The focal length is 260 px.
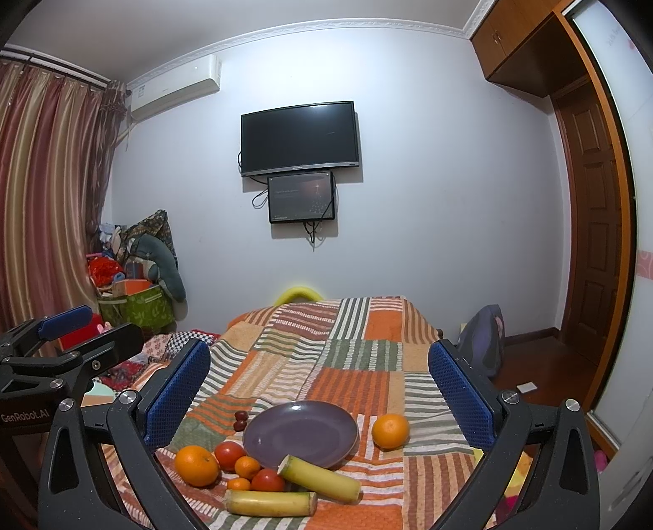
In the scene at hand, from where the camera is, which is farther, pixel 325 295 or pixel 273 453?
pixel 325 295

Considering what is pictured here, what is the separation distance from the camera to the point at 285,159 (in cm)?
143.5

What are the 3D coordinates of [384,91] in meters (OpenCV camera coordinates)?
(0.383, -1.133, 1.387)

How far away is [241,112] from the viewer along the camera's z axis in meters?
1.473

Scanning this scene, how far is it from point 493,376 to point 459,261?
765 millimetres

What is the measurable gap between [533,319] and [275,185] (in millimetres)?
2138

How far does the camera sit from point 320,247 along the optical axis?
1.575 metres

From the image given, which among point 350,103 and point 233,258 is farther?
point 233,258

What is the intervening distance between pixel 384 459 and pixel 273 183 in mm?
1449

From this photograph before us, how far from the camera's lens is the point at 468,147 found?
4.581 feet

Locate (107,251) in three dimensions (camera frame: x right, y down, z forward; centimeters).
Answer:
(-166.4, -11.6, 144.6)

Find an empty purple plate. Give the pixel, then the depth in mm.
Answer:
(301, 428), 394 mm

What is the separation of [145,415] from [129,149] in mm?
2442

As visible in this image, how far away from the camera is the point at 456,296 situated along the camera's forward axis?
5.086 ft

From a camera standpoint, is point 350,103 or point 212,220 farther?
point 212,220

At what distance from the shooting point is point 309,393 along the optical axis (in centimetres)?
50.3

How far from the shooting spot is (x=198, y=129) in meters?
1.509

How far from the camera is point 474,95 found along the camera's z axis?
4.338 feet
